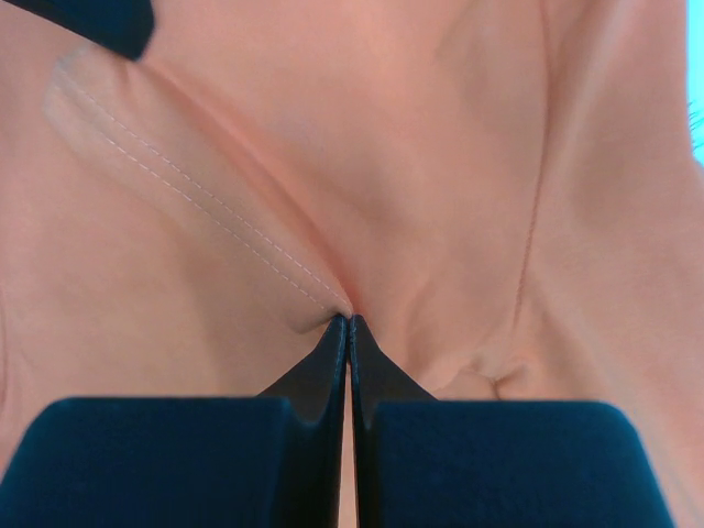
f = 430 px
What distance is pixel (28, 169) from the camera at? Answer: Roughly 176mm.
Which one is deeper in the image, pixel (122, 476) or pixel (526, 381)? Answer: Pixel (526, 381), I'd say.
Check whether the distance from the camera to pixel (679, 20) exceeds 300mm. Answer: No.
